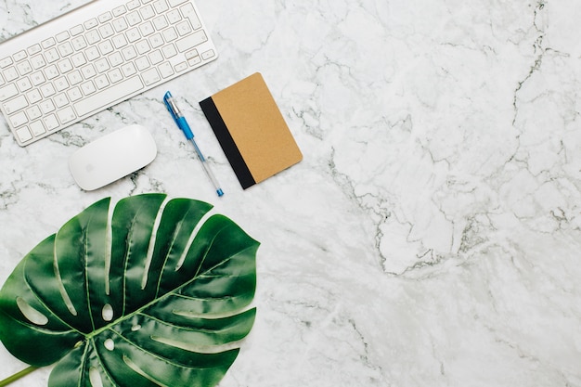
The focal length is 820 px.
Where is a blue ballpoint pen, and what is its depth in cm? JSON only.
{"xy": [189, 137], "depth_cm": 106.2}
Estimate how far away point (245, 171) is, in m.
1.071
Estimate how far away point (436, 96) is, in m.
1.090
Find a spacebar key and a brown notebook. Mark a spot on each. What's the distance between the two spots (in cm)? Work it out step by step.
Spacebar key: at (108, 96), depth ≈ 105.8 cm
Brown notebook: at (251, 130), depth ≈ 107.1 cm
Offset across the image ≈ 19.0 cm
Depth offset = 107.1 - 105.8 = 1.3 cm
Total distance = √(offset across the image² + depth offset²) = √(19.0² + 1.3²) = 19.0 cm
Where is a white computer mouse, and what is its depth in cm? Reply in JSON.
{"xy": [112, 157], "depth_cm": 104.0}
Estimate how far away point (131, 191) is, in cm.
107.1
